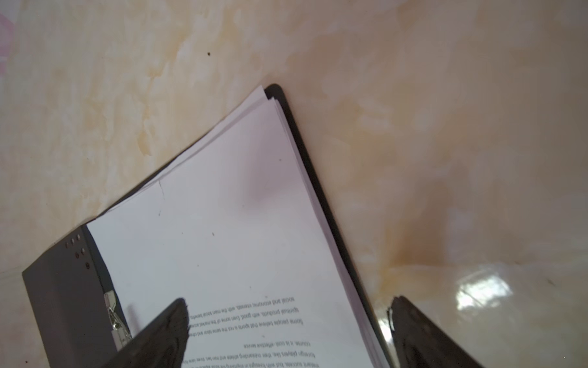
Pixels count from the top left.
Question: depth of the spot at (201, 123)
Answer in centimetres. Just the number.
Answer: 15.3

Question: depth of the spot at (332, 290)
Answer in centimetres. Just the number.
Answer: 12.4

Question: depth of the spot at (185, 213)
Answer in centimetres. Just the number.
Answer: 16.3

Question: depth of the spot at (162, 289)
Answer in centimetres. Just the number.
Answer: 18.0

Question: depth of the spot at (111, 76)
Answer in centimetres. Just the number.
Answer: 18.8

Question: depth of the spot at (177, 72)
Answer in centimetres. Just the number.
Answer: 15.7

